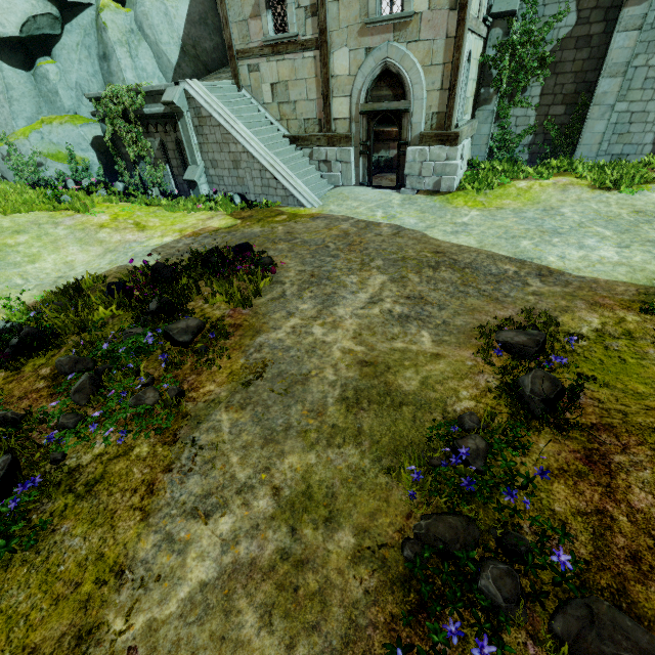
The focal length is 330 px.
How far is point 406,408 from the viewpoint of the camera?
395cm

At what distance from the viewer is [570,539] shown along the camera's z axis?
2541 millimetres

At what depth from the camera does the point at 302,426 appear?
3.84 m

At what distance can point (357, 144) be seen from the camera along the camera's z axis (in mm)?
11891

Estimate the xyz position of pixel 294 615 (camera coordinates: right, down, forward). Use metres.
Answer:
(-0.25, 2.15, 2.44)

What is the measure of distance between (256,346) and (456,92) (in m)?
9.97

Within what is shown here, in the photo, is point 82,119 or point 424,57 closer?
point 424,57

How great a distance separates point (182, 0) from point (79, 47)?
5.03m

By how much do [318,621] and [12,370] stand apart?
563 centimetres

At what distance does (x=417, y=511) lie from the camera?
2.91 meters

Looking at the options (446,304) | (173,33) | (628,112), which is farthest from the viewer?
(173,33)

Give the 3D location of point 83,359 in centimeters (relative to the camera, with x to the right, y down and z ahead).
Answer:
(-363, 48, 487)

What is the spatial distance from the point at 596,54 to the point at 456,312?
40.6ft

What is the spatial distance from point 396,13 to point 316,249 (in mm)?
7482

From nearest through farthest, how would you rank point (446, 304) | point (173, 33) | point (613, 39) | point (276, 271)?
point (446, 304)
point (276, 271)
point (613, 39)
point (173, 33)

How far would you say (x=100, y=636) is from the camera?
242 cm

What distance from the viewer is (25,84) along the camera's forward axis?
14438 mm

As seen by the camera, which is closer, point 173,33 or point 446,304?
point 446,304

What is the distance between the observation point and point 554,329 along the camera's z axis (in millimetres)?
5152

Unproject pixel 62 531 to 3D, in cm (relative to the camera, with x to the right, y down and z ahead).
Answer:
(-246, 190, 304)

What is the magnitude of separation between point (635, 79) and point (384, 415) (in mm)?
15027

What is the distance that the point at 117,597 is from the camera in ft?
8.55

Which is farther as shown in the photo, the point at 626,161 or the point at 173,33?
the point at 173,33
